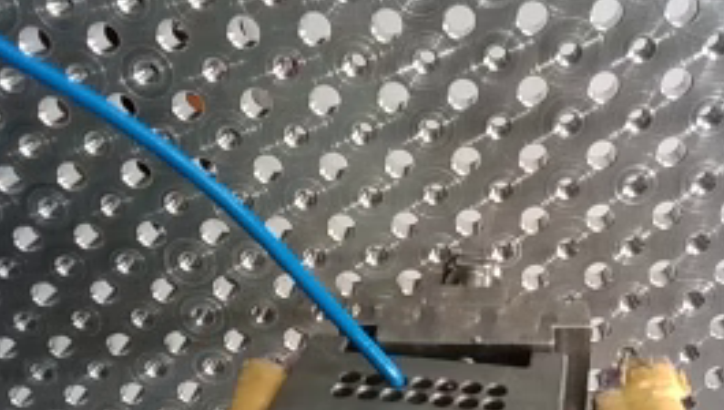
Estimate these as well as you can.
Operator: I'd like the distance from the camera to the point at column 536, row 293. Reply in plain English.
Robot: 10.2 inches, roughly.
Operator: Tell me the depth offset from the point at column 566, row 121 to the point at column 94, row 364. Reply in plain English.
Robot: 2.1 inches farther.
Operator: From where the camera stands, is the point at column 260, row 345 or the point at column 643, row 102 closer? Reply in plain English.
Robot: Should be the point at column 643, row 102.
Operator: I'd like to know the distance between the point at column 94, row 364 and the point at column 643, row 102. Reply in plain English.
Robot: My estimate is 7.9 inches.
Operator: What's the distance between the point at column 277, row 296 and the point at column 260, row 345? Reply in plain English.
Robot: That's roughly 0.8 inches.
Operator: At what distance from the camera does the point at column 277, row 296 appear? Reply in plain English.
Robot: Its depth is about 10.7 inches.
Operator: the depth at the point at column 77, row 310? Reply in plain English.
Robot: It's 11.2 inches away.
